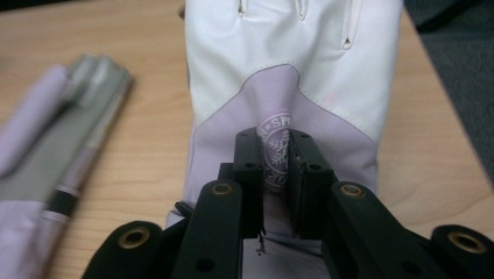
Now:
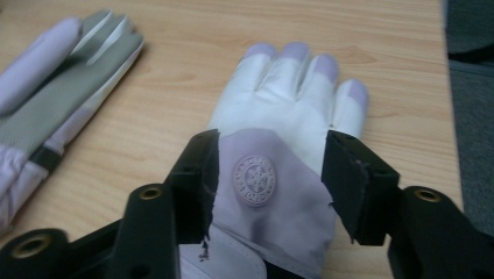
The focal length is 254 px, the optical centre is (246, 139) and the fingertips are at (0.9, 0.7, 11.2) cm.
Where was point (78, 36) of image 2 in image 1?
[67, 82]
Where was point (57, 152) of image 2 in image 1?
[72, 196]
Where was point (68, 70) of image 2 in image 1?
[64, 114]
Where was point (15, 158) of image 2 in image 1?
[31, 211]
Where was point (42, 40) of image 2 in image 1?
[33, 93]
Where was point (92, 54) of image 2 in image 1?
[82, 95]
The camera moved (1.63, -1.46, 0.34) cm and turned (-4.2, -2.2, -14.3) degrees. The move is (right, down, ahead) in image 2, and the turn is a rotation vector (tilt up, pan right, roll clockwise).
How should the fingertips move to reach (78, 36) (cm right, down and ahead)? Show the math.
Same point in image 1: (67, 82)
Lens distortion: small
Without the rotation = (67, 82) rotated by (4.2, 2.2, 14.3) degrees = (99, 22)
Disparity in x = 99 - 78 = 21 px
Pixels from centre = 99 - 246 = -147 px
Depth = (focal length * move right - pixels from centre * move ahead) / disparity = (254 * 1.63 - (-147) * 0.34) / 21 = (414.02 - (-49.98)) / 21 = 464 / 21 = 22.1 cm
Right of the camera ≈ -14.8 cm
Down from the camera ≈ -9.1 cm
Offset = (right, down, depth) - fingertips = (-14.8, -9.1, 22.1) - (0.9, 0.7, 11.2) = (-15.7, -9.8, 10.9) cm
Between the fingers? no
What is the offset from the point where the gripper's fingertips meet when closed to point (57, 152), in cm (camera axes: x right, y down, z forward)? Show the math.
Same point in image 1: (72, 196)
Lens distortion: small
Without the rotation = (72, 196) rotated by (4.2, 2.2, 14.3) degrees = (81, 134)
Disparity in x = 81 - 57 = 24 px
Pixels from centre = 81 - 246 = -165 px
Depth = (focal length * move right - pixels from centre * move ahead) / disparity = (254 * 1.63 - (-165) * 0.34) / 24 = (414.02 - (-56.1)) / 24 = 470.12 / 24 = 19.6 cm
Right of the camera ≈ -14.7 cm
Down from the camera ≈ 1.1 cm
Offset = (right, down, depth) - fingertips = (-14.7, 1.1, 19.6) - (0.9, 0.7, 11.2) = (-15.6, 0.4, 8.4) cm
Between the fingers? no
